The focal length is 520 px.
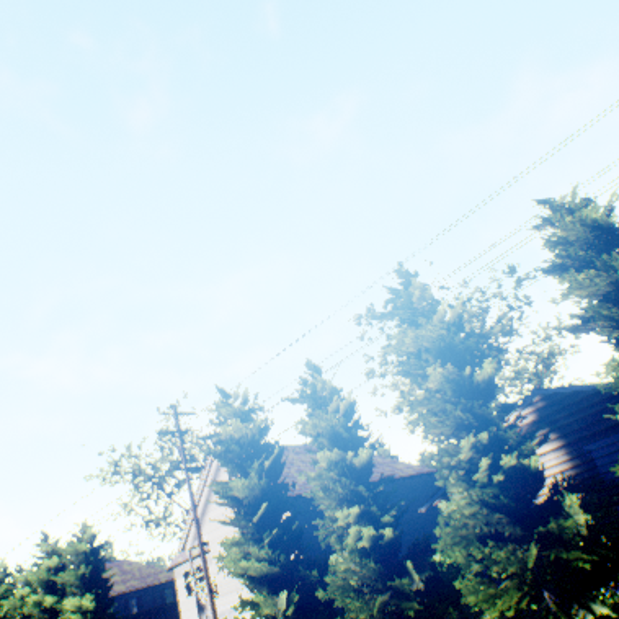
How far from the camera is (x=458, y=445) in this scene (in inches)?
671

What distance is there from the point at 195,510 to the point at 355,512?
7.74 meters

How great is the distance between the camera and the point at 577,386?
1789 centimetres

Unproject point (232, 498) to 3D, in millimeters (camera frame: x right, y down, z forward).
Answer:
(-3384, 8266, 23023)

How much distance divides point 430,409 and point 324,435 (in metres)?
4.92

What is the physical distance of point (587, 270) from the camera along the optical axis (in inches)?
587

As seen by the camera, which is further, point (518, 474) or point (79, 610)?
point (79, 610)

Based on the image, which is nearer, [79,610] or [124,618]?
[79,610]

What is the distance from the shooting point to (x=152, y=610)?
214 ft

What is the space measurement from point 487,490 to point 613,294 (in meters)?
6.38

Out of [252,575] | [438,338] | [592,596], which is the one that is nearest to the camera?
[592,596]

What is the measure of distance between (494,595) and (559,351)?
61088 mm

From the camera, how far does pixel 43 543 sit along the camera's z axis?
37397 mm

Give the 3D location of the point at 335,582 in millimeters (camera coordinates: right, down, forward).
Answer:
(868, 9471, 18641)

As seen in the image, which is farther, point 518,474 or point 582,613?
point 518,474

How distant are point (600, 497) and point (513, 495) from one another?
476cm

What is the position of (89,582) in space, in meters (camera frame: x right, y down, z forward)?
(-14.03, 17.31, 33.31)

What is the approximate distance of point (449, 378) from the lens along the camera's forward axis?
17.5 metres

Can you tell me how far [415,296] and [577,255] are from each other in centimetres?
540

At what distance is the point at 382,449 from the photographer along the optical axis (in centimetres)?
6487

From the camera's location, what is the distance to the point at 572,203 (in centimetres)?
1526

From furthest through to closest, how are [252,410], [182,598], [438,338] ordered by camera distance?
[182,598] → [252,410] → [438,338]

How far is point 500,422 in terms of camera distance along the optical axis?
1583cm
